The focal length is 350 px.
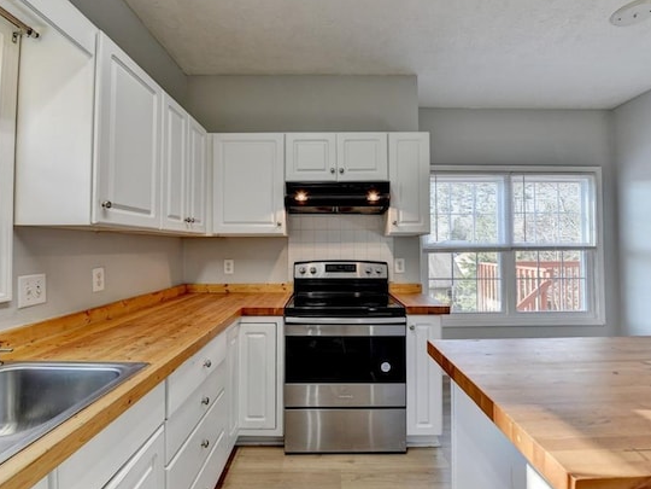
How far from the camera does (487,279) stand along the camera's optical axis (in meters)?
3.46

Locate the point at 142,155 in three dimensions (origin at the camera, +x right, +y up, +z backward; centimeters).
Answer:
(-81, 40, -163)

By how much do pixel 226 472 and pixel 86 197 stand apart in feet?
5.31

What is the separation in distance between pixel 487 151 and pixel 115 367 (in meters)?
3.49

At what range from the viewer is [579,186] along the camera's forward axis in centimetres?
344

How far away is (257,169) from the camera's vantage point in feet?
8.22

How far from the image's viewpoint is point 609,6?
196 centimetres

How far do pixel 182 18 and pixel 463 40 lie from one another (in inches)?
69.8

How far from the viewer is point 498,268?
3.45 metres

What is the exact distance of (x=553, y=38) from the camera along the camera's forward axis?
2.26 meters

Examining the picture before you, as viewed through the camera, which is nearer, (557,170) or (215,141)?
(215,141)

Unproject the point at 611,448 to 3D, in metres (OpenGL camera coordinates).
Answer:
(0.43, -0.31, -0.51)

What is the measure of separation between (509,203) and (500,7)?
1.90 meters

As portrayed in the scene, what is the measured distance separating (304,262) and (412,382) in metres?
1.16

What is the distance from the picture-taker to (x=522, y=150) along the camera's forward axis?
3425 mm

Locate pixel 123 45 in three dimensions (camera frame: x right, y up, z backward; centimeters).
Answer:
(-111, 109, -201)

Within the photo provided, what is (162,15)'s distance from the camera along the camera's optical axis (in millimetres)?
2132

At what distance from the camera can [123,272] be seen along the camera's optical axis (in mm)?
1980

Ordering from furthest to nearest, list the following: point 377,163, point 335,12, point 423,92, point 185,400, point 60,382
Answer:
1. point 423,92
2. point 377,163
3. point 335,12
4. point 185,400
5. point 60,382

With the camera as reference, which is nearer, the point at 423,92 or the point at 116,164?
the point at 116,164

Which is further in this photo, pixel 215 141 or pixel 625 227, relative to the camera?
pixel 625 227

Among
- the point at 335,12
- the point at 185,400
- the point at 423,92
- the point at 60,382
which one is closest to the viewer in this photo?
the point at 60,382

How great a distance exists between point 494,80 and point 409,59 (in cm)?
85
